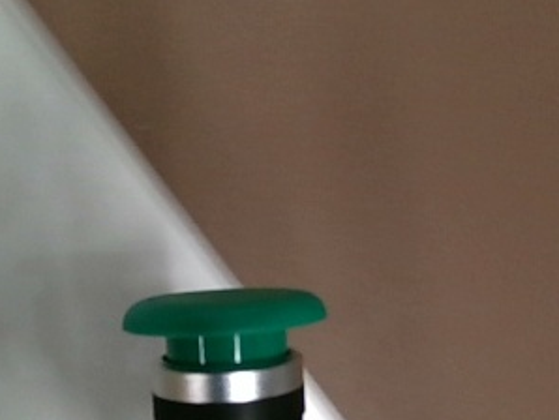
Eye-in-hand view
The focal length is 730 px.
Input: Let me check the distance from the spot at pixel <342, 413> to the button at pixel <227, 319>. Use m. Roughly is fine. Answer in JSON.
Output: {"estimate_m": 0.15}
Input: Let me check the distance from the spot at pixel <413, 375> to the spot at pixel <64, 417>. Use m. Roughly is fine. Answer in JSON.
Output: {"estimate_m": 0.13}
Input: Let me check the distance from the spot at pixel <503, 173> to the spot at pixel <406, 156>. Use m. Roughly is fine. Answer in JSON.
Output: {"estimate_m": 0.04}
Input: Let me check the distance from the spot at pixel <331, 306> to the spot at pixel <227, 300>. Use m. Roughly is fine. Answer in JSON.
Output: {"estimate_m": 0.14}
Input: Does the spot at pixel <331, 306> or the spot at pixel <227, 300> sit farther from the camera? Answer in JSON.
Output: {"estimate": "spot at pixel <331, 306>"}
